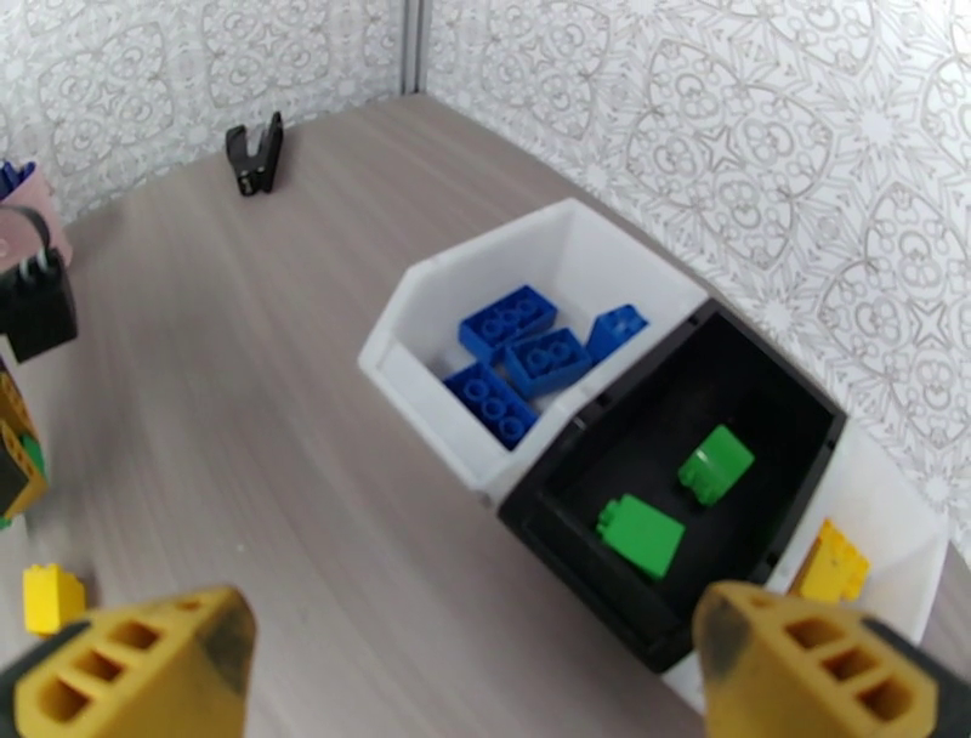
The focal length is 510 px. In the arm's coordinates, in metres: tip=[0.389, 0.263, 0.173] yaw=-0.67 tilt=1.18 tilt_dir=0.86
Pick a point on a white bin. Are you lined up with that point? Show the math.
White bin: pixel (571, 255)
Going straight down, the gripper lands at: (456, 684)
Offset right in the image ≈ 0.075 m
Offset up in the image ≈ 0.275 m
Image right, in the arm's axes = (cos(yaw), sin(yaw)) = (cos(-0.67), sin(-0.67)) = (0.784, -0.621)
Image up, in the arm's axes = (-sin(yaw), cos(yaw)) = (0.621, 0.784)
Move = offset right · image right + offset up · image up = 0.075 · (0.784, -0.621) + 0.275 · (0.621, 0.784) = (0.230, 0.169) m
New position = tip + move = (0.389, 0.263) + (0.230, 0.169) = (0.619, 0.432) m
Distance to move = √(0.230² + 0.169²) = 0.285 m
Lined up (within 0.02 m)? 0.285 ≥ 0.02, so no
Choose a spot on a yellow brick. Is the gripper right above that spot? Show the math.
Yellow brick: pixel (832, 561)
Going straight down, the gripper lands at: (456, 684)
Offset right in the image ≈ 0.223 m
Offset up in the image ≈ 0.039 m
Image right, in the arm's axes = (cos(yaw), sin(yaw)) = (cos(-0.67), sin(-0.67)) = (0.784, -0.621)
Image up, in the arm's axes = (-sin(yaw), cos(yaw)) = (0.621, 0.784)
Move = offset right · image right + offset up · image up = 0.223 · (0.784, -0.621) + 0.039 · (0.621, 0.784) = (0.199, -0.108) m
New position = tip + move = (0.389, 0.263) + (0.199, -0.108) = (0.588, 0.155) m
Distance to move = √(0.199² + (-0.108)²) = 0.226 m
Lined up (within 0.02 m)? 0.226 ≥ 0.02, so no
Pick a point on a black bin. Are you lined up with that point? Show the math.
Black bin: pixel (753, 389)
Going straight down, the gripper lands at: (456, 684)
Offset right in the image ≈ 0.181 m
Offset up in the image ≈ 0.153 m
Image right, in the arm's axes = (cos(yaw), sin(yaw)) = (cos(-0.67), sin(-0.67)) = (0.784, -0.621)
Image up, in the arm's axes = (-sin(yaw), cos(yaw)) = (0.621, 0.784)
Move = offset right · image right + offset up · image up = 0.181 · (0.784, -0.621) + 0.153 · (0.621, 0.784) = (0.237, 0.008) m
New position = tip + move = (0.389, 0.263) + (0.237, 0.008) = (0.626, 0.271) m
Distance to move = √(0.237² + 0.008²) = 0.237 m
Lined up (within 0.02 m)? 0.237 ≥ 0.02, so no
